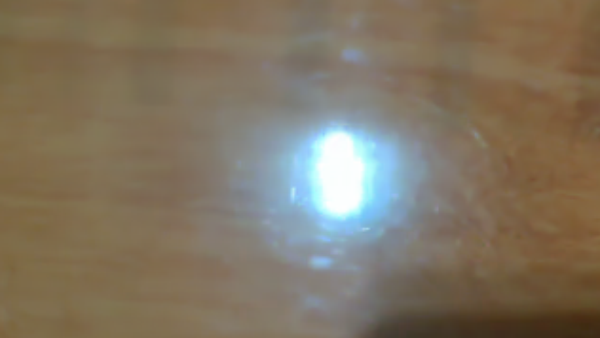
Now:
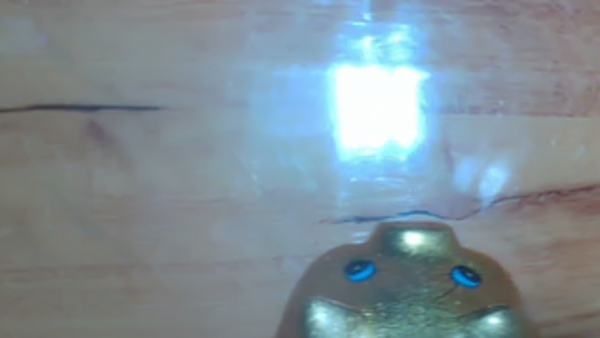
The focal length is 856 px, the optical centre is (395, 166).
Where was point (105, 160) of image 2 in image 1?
out of view
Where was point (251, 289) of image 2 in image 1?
out of view
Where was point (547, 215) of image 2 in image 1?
out of view
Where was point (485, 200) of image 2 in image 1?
out of view
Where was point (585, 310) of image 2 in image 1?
out of view
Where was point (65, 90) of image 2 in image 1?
out of view
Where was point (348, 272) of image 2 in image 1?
out of view
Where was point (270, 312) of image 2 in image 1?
out of view
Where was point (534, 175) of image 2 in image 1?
out of view
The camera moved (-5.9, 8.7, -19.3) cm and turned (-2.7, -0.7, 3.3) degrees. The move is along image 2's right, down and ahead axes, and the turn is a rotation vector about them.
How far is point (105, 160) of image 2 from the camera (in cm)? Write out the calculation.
Same point in image 1: out of view, so can't triangulate
Depth by eye ≈ 44.8 cm
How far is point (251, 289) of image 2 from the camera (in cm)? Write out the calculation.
Same point in image 1: out of view, so can't triangulate
Depth by eye ≈ 44.6 cm
